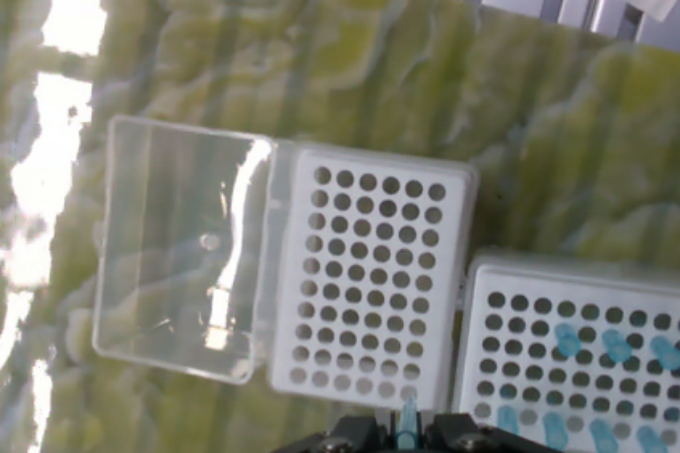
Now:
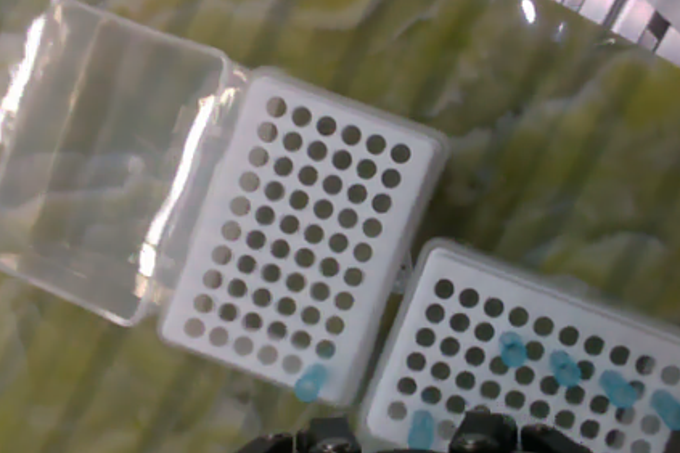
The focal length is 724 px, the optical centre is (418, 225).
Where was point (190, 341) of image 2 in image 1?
[297, 387]
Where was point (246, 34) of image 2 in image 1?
[272, 111]
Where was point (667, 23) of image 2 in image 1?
[640, 11]
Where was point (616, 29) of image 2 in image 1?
[595, 28]
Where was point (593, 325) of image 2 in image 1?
[633, 301]
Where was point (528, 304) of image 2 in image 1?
[571, 296]
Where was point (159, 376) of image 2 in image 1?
[272, 419]
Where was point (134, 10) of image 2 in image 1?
[170, 112]
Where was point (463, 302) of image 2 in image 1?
[516, 307]
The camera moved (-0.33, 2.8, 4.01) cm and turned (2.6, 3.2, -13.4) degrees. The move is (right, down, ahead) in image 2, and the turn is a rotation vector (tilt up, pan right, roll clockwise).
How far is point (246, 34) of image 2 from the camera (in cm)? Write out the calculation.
Same point in image 1: (272, 111)
Lens distortion: small
With the camera's turn undone = (272, 111) rotated by (-2.6, -3.2, 13.4) degrees = (258, 108)
Shift in y = 108 - 34 = 74 px
Pixels from centre = 108 - 225 = -117 px
Depth = (focal length * move down - pixels from centre * move ahead) / shift = (724 * 2.8 - (-117) * 4.01) / 74 = (2027.2 - (-469.17)) / 74 = 2496.37 / 74 = 33.7 cm
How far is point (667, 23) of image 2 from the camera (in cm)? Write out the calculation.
Same point in image 1: (640, 11)
Lens distortion: small
With the camera's turn undone = (640, 11) rotated by (-2.6, -3.2, 13.4) degrees = (633, 100)
Shift in y = 100 - 23 = 77 px
Pixels from centre = 100 - 225 = -125 px
Depth = (focal length * move down - pixels from centre * move ahead) / shift = (724 * 2.8 - (-125) * 4.01) / 77 = (2027.2 - (-501.25)) / 77 = 2528.45 / 77 = 32.8 cm
